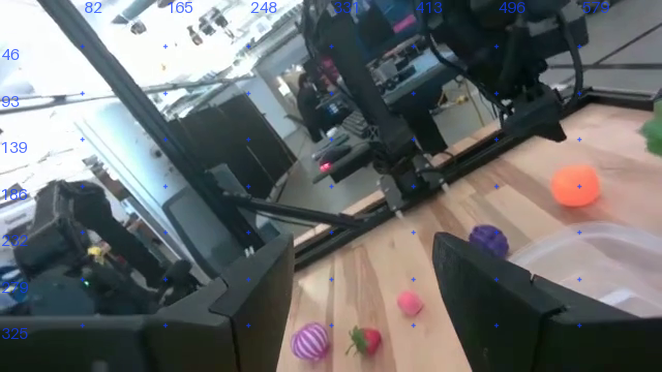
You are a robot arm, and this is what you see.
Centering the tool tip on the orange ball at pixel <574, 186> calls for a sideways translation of 0.299 metres right.
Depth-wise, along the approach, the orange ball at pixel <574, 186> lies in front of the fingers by 0.304 metres.
